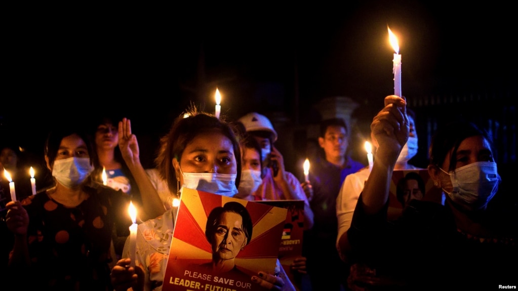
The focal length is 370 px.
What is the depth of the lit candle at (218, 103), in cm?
324.0
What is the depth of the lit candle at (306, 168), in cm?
465.6
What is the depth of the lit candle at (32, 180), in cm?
349.3
